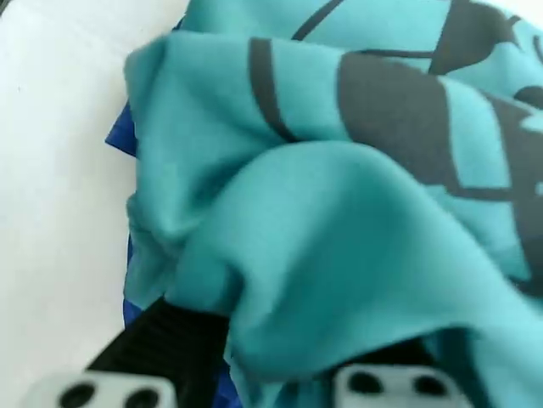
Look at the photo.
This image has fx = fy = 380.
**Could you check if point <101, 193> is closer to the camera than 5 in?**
no

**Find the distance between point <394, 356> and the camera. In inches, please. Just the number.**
3.2

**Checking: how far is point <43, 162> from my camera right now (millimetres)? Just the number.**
222

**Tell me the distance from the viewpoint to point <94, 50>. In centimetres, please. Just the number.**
21.7

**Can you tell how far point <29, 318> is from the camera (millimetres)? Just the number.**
224

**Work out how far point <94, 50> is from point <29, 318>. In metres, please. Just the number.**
0.158

